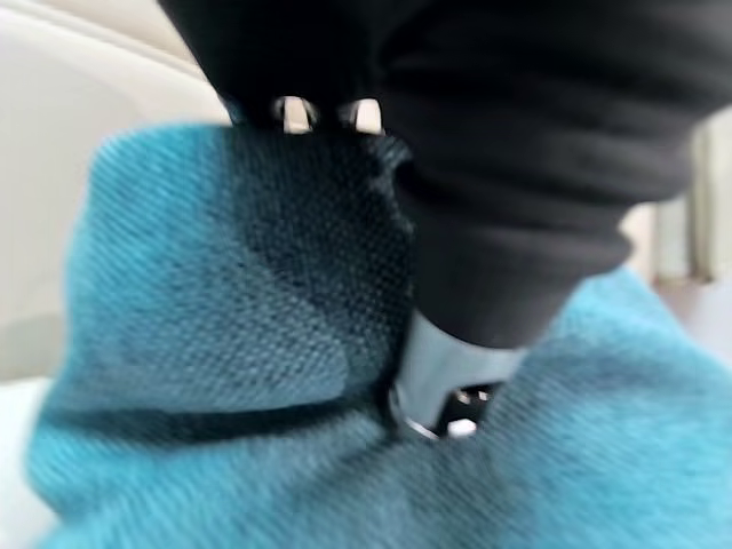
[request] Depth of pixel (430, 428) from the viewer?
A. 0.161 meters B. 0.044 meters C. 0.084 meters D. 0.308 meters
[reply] C.
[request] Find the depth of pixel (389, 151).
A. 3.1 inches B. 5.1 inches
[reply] A.
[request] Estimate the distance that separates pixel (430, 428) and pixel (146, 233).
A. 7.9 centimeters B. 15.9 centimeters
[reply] A.
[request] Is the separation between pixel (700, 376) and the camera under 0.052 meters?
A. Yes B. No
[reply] B.
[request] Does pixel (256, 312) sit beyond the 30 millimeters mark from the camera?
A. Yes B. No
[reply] A.
